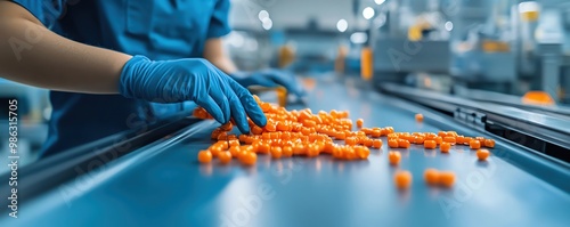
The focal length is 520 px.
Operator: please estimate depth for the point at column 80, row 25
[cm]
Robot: 86.5 cm.
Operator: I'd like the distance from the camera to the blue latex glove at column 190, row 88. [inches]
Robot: 25.8 in.
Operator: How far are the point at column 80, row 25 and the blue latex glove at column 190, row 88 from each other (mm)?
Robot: 324 mm.
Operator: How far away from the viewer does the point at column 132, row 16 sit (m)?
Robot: 0.874 m.
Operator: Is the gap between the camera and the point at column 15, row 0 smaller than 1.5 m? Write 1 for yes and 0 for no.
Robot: 1
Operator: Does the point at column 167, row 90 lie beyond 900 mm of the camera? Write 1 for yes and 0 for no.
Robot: 0
